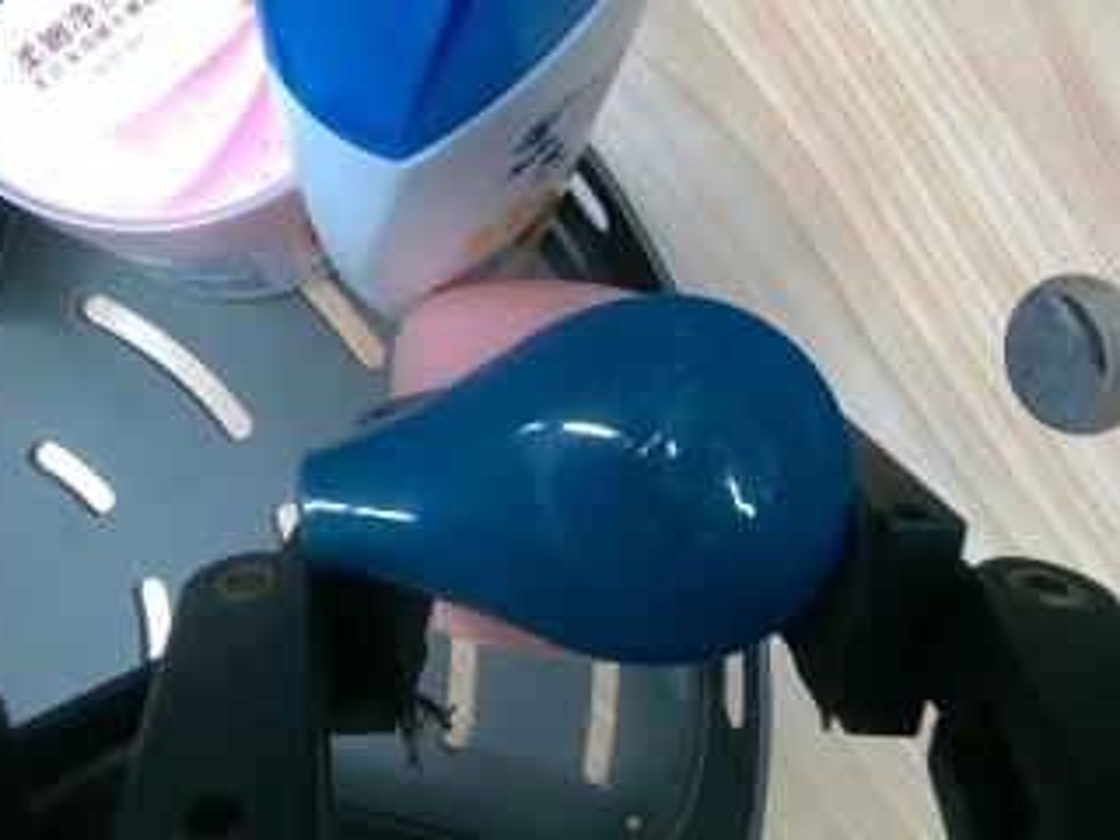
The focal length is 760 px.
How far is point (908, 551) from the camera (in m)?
0.074
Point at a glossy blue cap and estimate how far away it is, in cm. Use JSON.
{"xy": [607, 491], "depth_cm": 7.4}
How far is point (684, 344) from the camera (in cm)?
7.8
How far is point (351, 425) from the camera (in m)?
0.210
